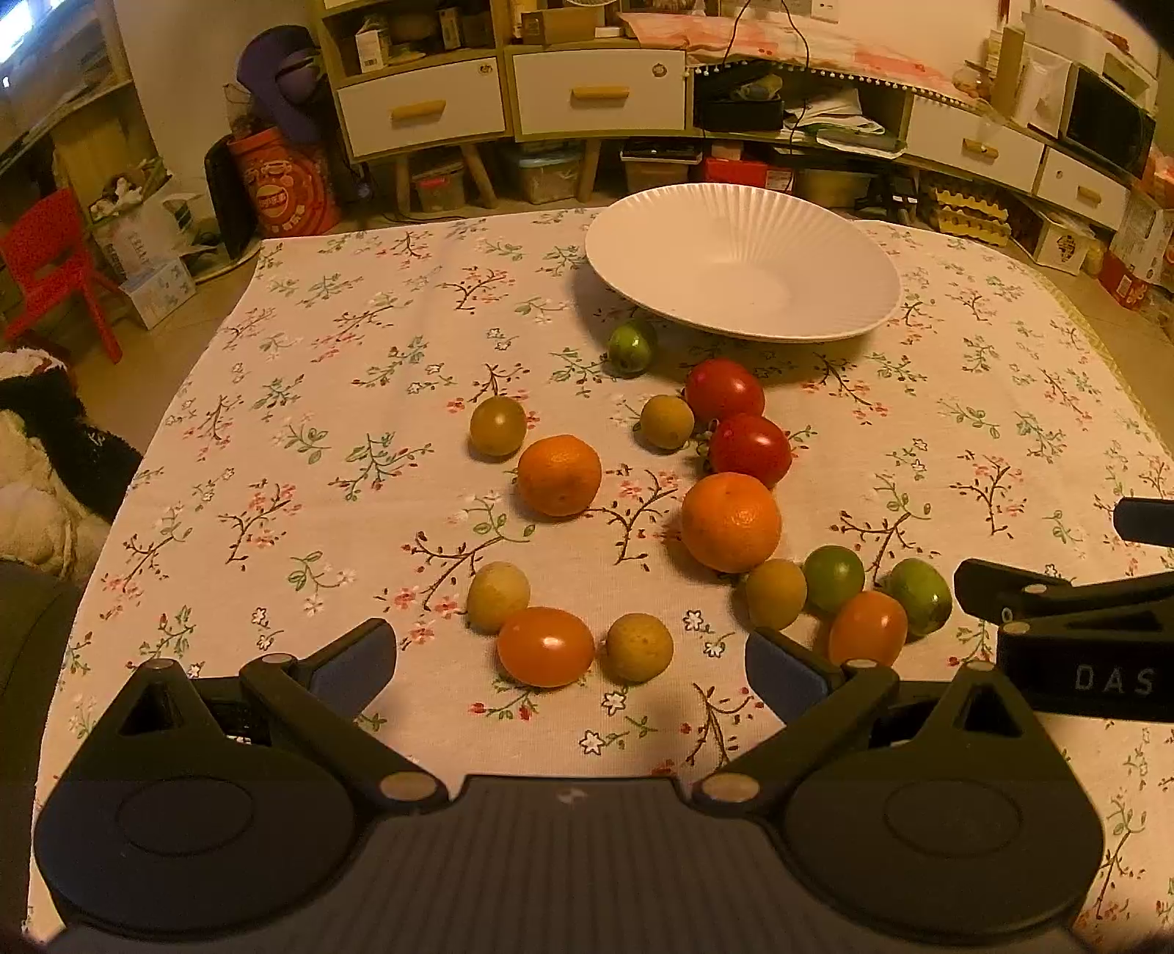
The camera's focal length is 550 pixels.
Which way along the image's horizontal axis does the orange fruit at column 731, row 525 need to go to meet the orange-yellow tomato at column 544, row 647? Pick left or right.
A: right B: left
B: left
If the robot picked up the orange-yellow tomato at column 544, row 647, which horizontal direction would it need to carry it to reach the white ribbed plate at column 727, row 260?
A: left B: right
B: right
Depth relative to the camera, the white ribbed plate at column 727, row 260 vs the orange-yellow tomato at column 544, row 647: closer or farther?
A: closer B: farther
B: farther
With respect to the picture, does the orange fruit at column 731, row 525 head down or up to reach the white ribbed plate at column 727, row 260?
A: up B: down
A: up
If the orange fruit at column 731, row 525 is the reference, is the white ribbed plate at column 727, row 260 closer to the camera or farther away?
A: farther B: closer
A: farther
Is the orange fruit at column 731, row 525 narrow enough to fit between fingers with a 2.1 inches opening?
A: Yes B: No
A: Yes
